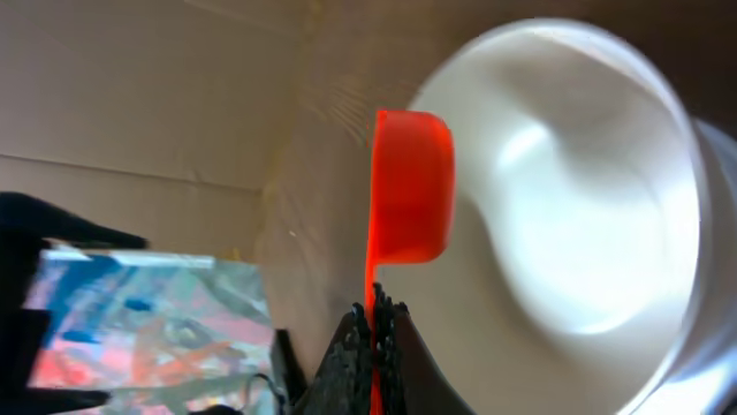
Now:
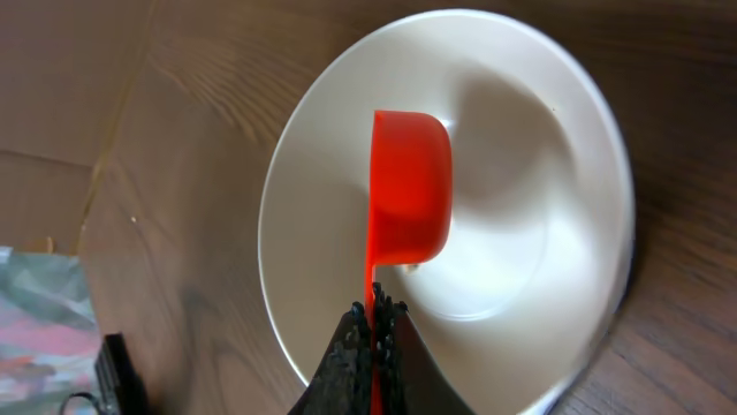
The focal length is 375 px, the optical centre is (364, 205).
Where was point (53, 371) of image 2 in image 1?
[244, 355]
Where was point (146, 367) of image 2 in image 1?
[305, 358]
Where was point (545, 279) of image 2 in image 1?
[669, 292]
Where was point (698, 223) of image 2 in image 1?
out of view
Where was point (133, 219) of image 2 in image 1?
[292, 233]
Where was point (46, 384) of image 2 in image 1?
[240, 365]
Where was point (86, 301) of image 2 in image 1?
[263, 301]
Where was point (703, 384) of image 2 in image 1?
out of view
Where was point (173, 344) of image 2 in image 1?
[324, 340]
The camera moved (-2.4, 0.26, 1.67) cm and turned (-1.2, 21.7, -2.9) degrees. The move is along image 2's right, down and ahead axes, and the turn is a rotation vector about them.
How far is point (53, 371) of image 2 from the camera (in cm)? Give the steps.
In image 1: (244, 355)
Lens distortion: small
With the camera's turn undone = (244, 355) rotated by (1.2, -21.7, 2.9) degrees = (48, 368)
Disparity in x = 48 - 53 = -5 px, too small to triangulate
Estimated depth ≈ 91.5 cm
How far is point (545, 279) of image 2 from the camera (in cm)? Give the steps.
In image 1: (669, 292)
Lens distortion: small
With the camera's turn undone = (669, 292) rotated by (1.2, -21.7, 2.9) degrees = (478, 278)
Disparity in x = 478 - 545 = -67 px
Pixels from centre = 478 - 364 = 114 px
Depth = (focal length · move right - pixels from centre · move ahead) / disparity = (375 · (-2.4) - 114 · 1.67) / (-67) = (-900 - 190.38) / (-67) = -1090.38 / (-67) = 16.3 cm
